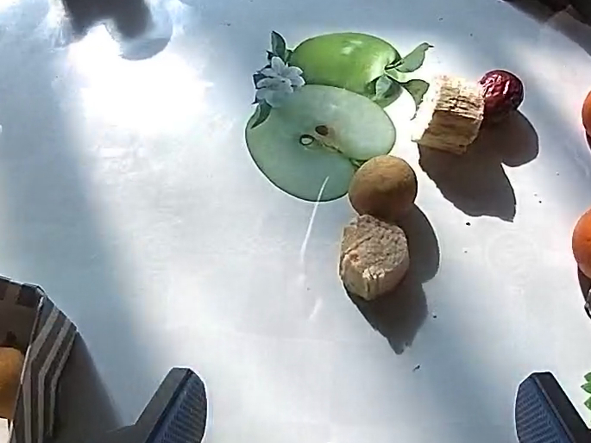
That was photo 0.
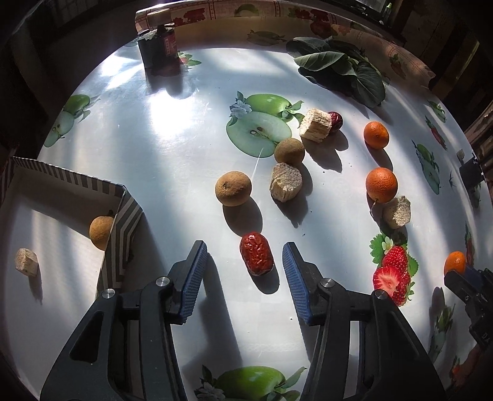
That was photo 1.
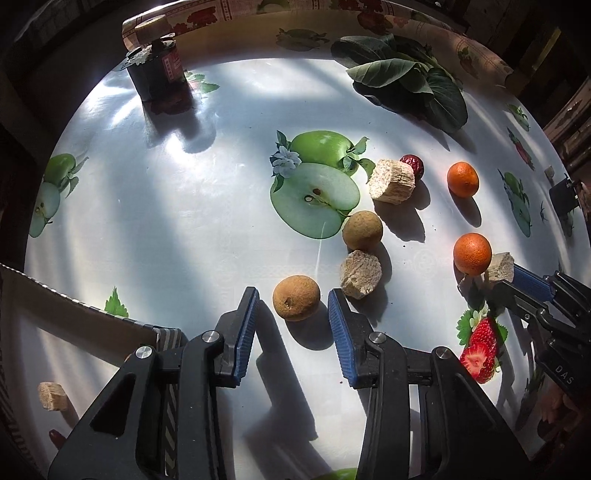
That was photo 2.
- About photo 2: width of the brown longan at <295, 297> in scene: 25 millimetres
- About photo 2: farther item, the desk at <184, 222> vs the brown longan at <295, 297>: The desk
